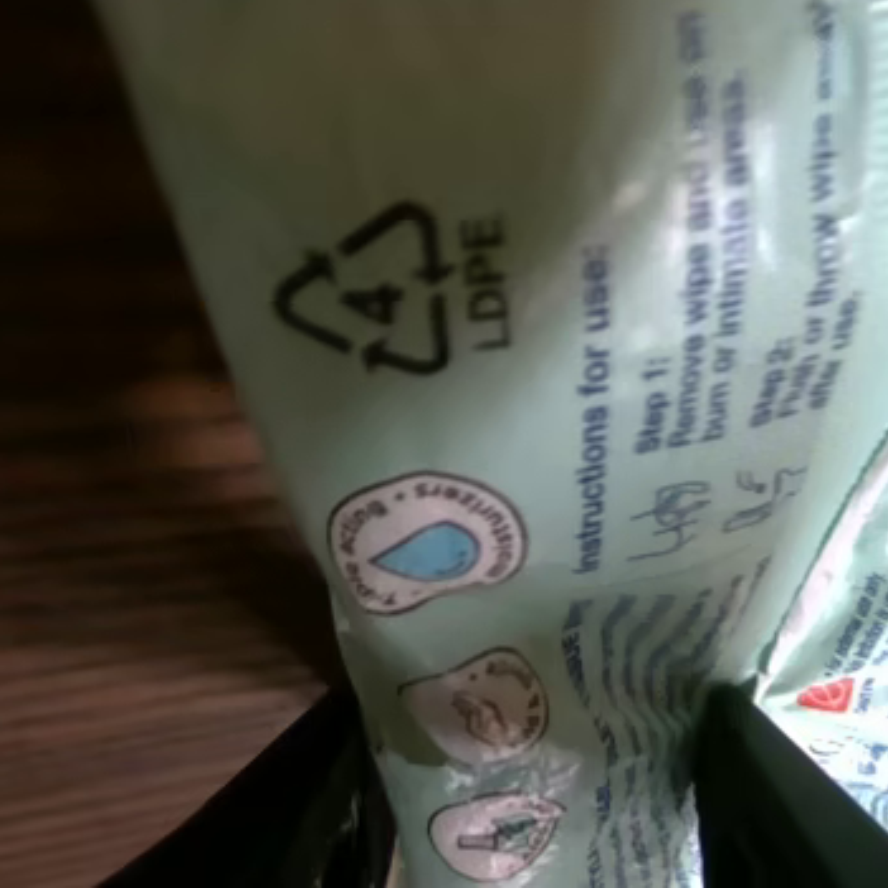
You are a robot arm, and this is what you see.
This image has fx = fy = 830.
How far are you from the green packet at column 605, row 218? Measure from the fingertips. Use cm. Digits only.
6.5
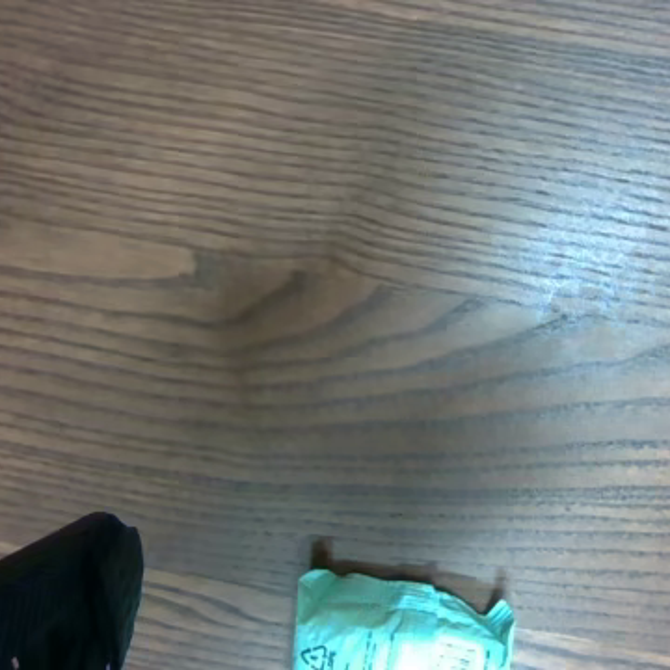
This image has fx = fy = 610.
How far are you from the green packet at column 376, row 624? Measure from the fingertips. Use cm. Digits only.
13.3
